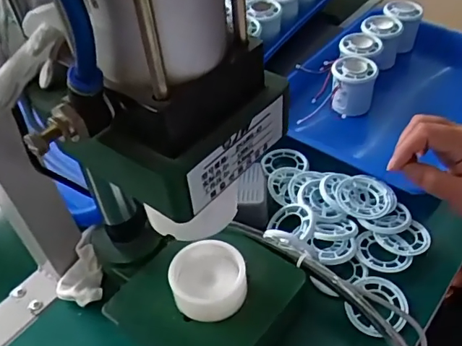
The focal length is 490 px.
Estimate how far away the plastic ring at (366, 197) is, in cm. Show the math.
Edge pixels: (335, 196), (395, 196)
Real span ≈ 6.3 cm
Span in pixels = 395 - 335 = 60 px
Depth = focal length * real span / span in pixels = 490 * 6.3 / 60 = 51.5 cm
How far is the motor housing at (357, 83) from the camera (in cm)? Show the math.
Edge pixels: (354, 55), (354, 117)
Real span ≈ 7.6 cm
Span in pixels = 117 - 55 = 62 px
Depth = focal length * real span / span in pixels = 490 * 7.6 / 62 = 60.1 cm
